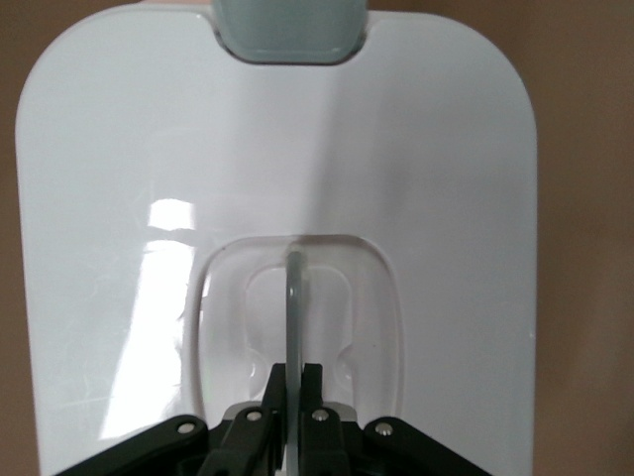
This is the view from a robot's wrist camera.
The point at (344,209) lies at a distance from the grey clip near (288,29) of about 0.090 m.
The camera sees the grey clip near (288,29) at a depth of 0.179 m.
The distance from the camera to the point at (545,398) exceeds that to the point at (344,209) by 0.200 m.
